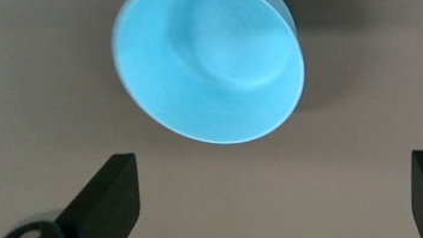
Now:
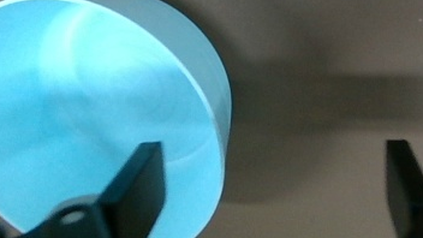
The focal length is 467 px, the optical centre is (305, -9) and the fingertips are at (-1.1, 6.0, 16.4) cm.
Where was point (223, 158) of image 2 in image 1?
[303, 61]
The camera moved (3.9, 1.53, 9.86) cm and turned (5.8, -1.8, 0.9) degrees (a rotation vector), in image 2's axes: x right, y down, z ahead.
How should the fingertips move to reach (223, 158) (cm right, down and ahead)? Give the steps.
In image 1: (303, 61)
Lens distortion: small
Without the rotation = (303, 61) rotated by (-5.8, 1.8, -0.9) degrees = (319, 110)
Shift in x = 319 - 223 = 96 px
Pixels from centre = 319 - 305 = 14 px
Depth = (focal length · move right - pixels from centre · move ahead) / shift = (467 · 3.9 - 14 · 9.86) / 96 = (1821.3 - 138.04) / 96 = 1683.26 / 96 = 17.5 cm
Right of the camera = (x - centre x) · depth / focal length = (223 - 305) · 17.5 / 467 = -3.1 cm
Down from the camera = (y - centre y) · depth / focal length = (158 - (-9)) · 17.5 / 467 = 6.3 cm
From the fingertips = (right, down, depth) - fingertips = (-3.1, 6.3, 17.5) - (-1.1, 6.0, 16.4) = (-2.0, 0.3, 1.1) cm
Between the fingers? maybe
